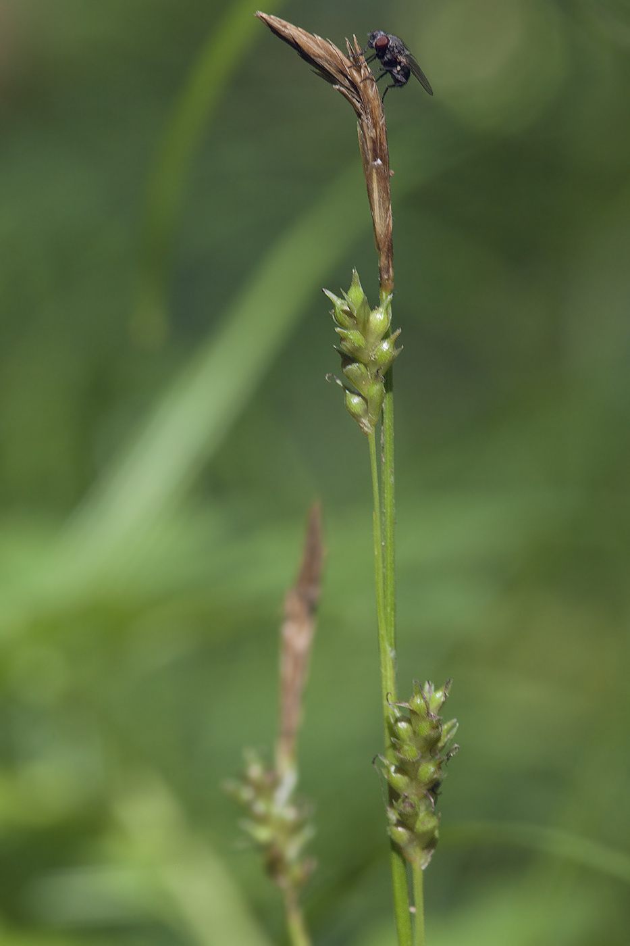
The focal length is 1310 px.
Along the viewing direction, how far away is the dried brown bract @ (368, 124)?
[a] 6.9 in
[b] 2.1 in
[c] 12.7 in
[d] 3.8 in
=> [d] 3.8 in
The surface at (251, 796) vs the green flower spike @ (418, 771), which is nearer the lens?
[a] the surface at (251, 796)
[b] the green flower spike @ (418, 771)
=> [b] the green flower spike @ (418, 771)
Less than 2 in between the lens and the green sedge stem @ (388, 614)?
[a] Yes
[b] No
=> [b] No
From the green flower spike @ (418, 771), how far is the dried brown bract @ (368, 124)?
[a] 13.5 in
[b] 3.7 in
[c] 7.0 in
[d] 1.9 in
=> [d] 1.9 in
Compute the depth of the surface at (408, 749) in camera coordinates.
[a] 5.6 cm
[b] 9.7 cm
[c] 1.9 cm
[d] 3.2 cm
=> [b] 9.7 cm
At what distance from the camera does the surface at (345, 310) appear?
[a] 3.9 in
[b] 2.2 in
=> [a] 3.9 in
